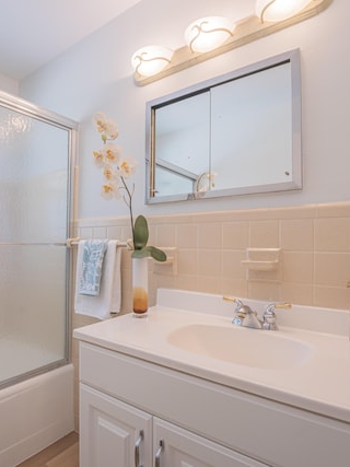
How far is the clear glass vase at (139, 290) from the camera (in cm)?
106.2
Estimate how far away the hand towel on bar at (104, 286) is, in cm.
132.6
